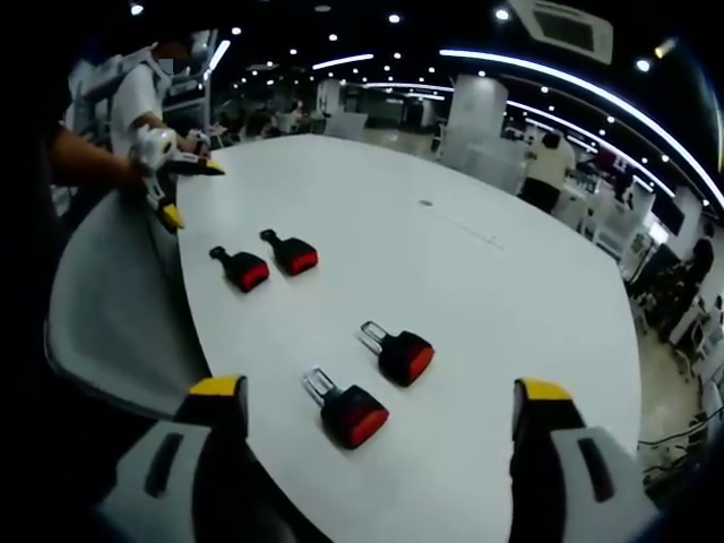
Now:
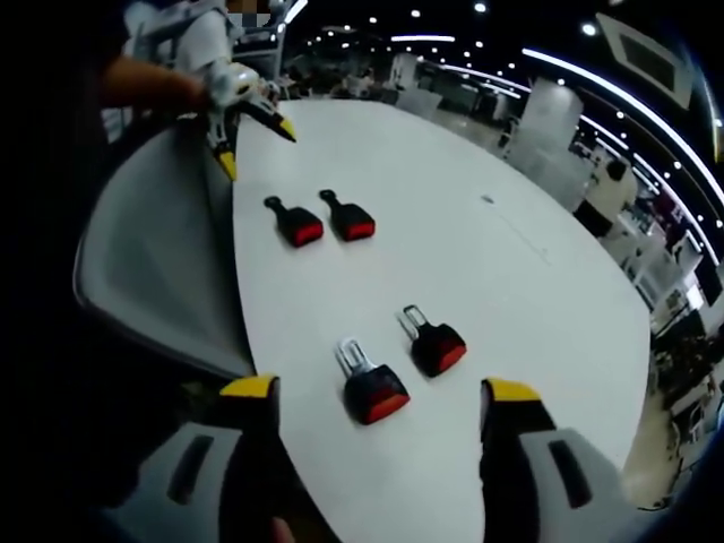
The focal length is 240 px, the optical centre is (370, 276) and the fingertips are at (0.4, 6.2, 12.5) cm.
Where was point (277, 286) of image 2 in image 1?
[235, 333]
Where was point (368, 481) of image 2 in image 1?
[372, 502]
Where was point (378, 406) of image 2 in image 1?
[358, 427]
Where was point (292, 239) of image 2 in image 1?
[240, 284]
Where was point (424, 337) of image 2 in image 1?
[388, 349]
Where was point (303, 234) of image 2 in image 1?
[250, 278]
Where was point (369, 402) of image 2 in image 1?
[348, 425]
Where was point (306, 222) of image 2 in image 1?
[250, 265]
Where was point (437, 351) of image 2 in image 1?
[404, 360]
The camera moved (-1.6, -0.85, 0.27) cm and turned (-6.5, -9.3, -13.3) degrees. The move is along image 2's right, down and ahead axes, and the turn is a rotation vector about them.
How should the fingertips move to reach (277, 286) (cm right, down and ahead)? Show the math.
Match in image 1: (235, 333)
Lens distortion: too large to triangulate
Depth by eye ≈ 28.5 cm
Right of the camera ≈ -11.6 cm
Down from the camera ≈ 1.3 cm
Offset = (right, down, depth) − fingertips = (-11.6, 1.3, 28.5) − (0.4, 6.2, 12.5) = (-12.0, -4.9, 16.0) cm
Would the fingertips close on that exact spot? no
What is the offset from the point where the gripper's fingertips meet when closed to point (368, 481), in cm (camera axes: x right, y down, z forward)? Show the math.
Match in image 1: (372, 502)
Lens distortion: too large to triangulate
Depth by eye ≈ 15.8 cm
Right of the camera ≈ -0.2 cm
Down from the camera ≈ 18.6 cm
Offset = (right, down, depth) − fingertips = (-0.2, 18.6, 15.8) − (0.4, 6.2, 12.5) = (-0.6, 12.4, 3.3) cm
Would the fingertips close on that exact spot? no
